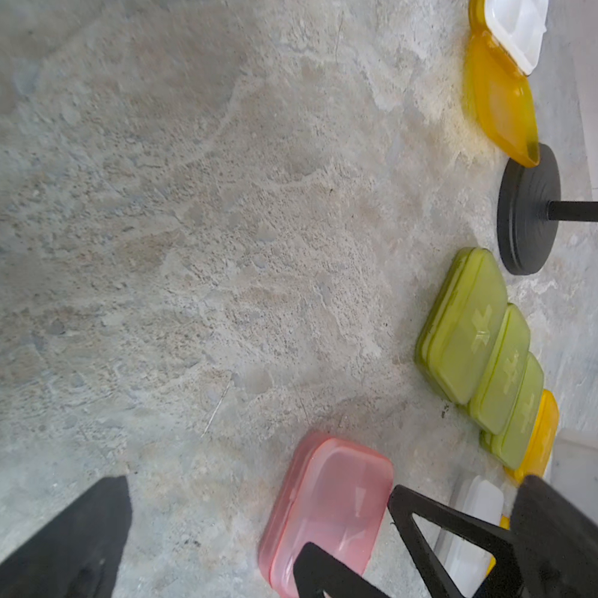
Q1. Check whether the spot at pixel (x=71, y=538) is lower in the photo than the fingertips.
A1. Yes.

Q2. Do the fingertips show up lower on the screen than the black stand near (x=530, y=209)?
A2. Yes.

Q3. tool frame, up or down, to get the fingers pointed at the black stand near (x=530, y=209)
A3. Shift down.

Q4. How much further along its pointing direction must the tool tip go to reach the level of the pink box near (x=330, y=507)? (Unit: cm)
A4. 7.2 centimeters or so.

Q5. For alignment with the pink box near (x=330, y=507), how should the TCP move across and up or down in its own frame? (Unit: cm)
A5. You'd move 0.6 centimeters right and 11.4 centimeters down.

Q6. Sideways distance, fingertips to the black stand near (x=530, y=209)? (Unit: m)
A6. 0.180 meters right, more or less.

